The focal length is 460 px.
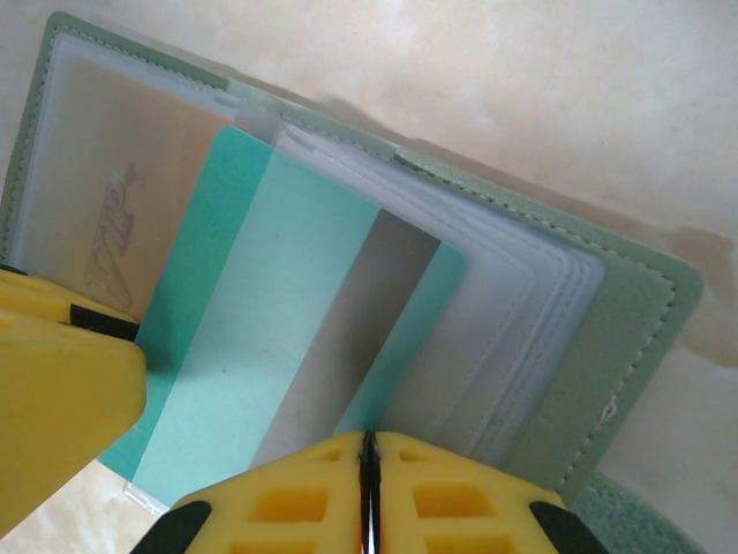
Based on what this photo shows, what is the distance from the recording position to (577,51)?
0.080 meters

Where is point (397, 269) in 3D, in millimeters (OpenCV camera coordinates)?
(5, -2, 85)

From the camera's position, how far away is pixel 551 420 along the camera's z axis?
81mm

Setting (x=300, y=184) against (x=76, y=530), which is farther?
(x=76, y=530)

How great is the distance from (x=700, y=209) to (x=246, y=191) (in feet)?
0.269

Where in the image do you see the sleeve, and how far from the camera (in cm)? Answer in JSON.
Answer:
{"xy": [507, 335], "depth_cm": 8.1}

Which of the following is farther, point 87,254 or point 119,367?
point 87,254

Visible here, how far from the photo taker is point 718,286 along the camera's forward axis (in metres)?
0.076

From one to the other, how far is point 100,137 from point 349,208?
0.069 metres

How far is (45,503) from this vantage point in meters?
0.142

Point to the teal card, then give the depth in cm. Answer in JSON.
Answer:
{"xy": [231, 346], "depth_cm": 9.6}

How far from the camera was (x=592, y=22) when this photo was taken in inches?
3.08

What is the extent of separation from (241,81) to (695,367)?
108 millimetres

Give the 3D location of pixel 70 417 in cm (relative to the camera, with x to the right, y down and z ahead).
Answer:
(-5.0, 2.3, 7.5)

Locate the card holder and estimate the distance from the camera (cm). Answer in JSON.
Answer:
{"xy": [629, 335], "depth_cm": 7.6}

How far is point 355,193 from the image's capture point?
0.281 feet

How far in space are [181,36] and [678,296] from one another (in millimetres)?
118

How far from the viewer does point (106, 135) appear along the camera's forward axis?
0.108 meters

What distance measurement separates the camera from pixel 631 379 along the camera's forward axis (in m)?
0.077
